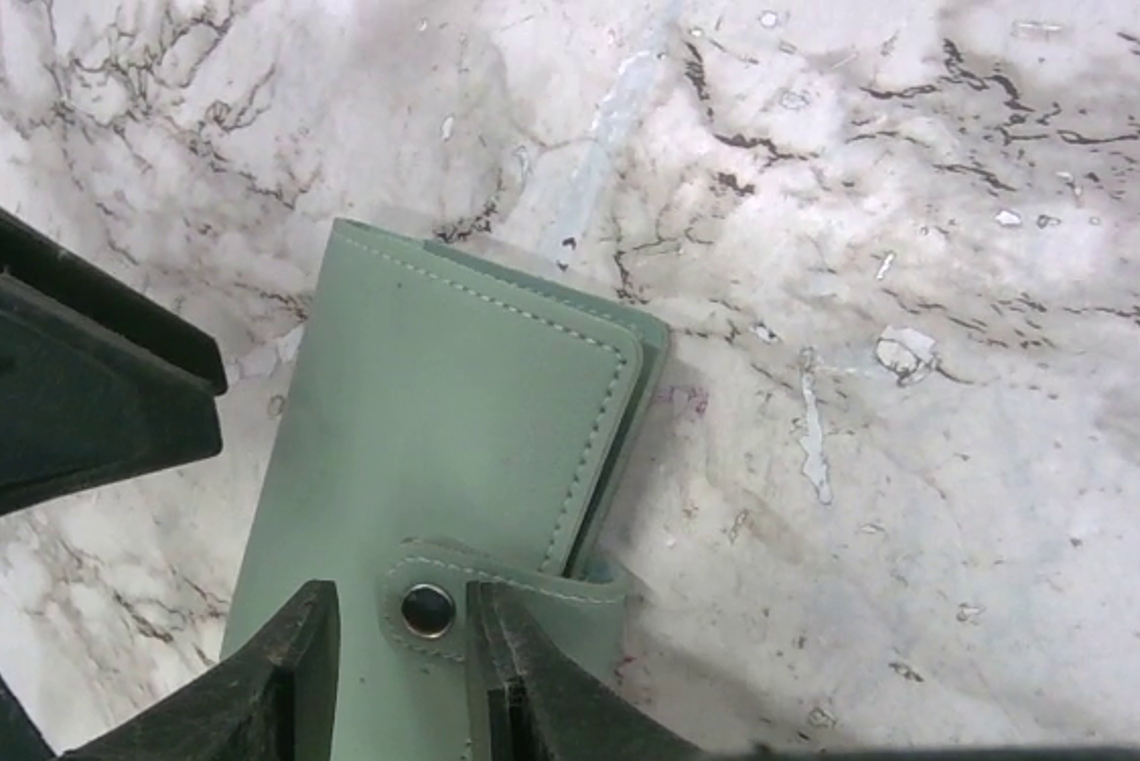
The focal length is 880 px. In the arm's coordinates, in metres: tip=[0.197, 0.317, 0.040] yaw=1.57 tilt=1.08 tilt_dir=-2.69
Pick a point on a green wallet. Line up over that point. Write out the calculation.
Green wallet: at (471, 388)
Spot straight below the gripper: (435, 596)
Error right in the image ≈ 0.008 m
Error up in the image ≈ 0.036 m
Image right, in the arm's axes = (cos(yaw), sin(yaw)) = (cos(1.57), sin(1.57)) = (0.001, 1.000)
Image up, in the arm's axes = (-sin(yaw), cos(yaw)) = (-1.000, 0.001)
Move = error right × image right + error up × image up = 0.008 × (0.001, 1.000) + 0.036 × (-1.000, 0.001) = (-0.036, 0.008) m
Goal = tip + move = (0.197, 0.317) + (-0.036, 0.008) = (0.161, 0.325) m
Distance to move = √((-0.036)² + 0.008²) = 0.037 m
Lined up before moving (within 0.02 m)? 0.037 ≥ 0.02, so no
